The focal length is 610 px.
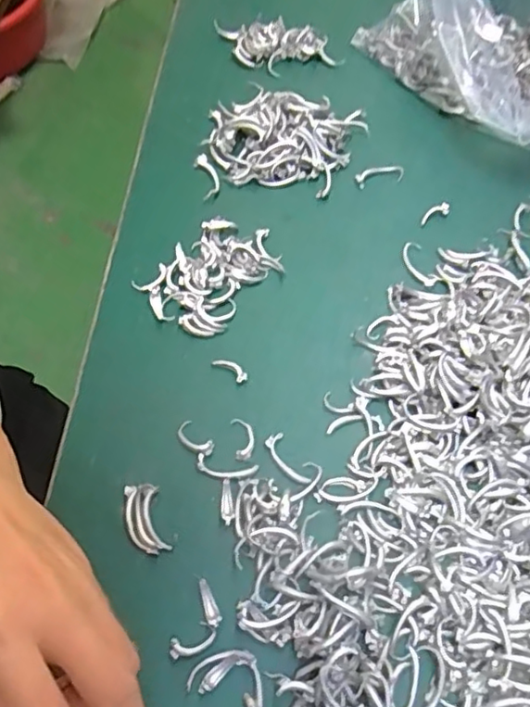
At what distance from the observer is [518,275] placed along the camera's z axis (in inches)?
14.37

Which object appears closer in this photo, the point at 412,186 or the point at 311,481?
the point at 311,481

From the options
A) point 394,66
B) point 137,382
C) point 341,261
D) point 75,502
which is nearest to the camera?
point 75,502

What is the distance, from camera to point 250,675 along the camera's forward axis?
25.5cm

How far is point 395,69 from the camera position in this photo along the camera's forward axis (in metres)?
0.45

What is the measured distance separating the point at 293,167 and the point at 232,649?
0.28 meters

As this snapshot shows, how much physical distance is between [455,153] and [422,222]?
70 millimetres

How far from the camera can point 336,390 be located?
1.058 feet

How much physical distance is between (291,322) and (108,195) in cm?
104.4

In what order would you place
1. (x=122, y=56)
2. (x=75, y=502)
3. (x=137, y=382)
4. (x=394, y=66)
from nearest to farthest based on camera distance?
(x=75, y=502), (x=137, y=382), (x=394, y=66), (x=122, y=56)

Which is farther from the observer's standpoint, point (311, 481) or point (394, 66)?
point (394, 66)

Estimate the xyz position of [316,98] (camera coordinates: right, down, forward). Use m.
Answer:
(0.034, -0.171, 0.419)

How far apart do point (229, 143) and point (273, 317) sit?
12.8cm

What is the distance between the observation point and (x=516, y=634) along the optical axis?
0.26 m

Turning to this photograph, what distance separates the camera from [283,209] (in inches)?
15.05

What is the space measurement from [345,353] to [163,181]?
0.521 ft

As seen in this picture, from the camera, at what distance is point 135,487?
0.940ft

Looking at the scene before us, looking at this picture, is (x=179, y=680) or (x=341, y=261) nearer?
(x=179, y=680)

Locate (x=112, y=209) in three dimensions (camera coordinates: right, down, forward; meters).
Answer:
(-0.318, -0.297, 1.274)

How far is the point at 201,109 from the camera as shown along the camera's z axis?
0.41 meters

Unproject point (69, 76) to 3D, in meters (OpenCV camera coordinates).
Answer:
(-0.461, -0.650, 1.452)

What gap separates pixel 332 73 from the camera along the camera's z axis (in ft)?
1.46

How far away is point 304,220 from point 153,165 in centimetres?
10.1
